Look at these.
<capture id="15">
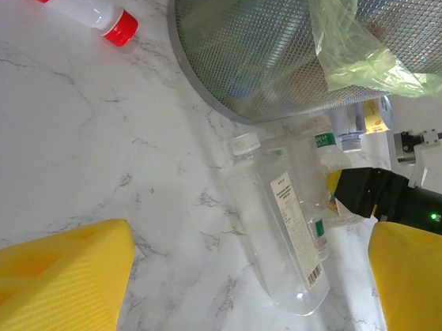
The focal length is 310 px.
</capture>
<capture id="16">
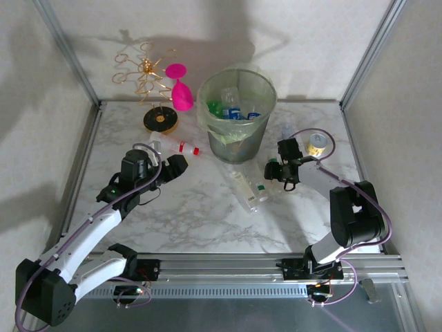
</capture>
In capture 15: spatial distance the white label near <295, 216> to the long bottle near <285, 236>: 25mm
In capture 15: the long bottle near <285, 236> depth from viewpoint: 322mm
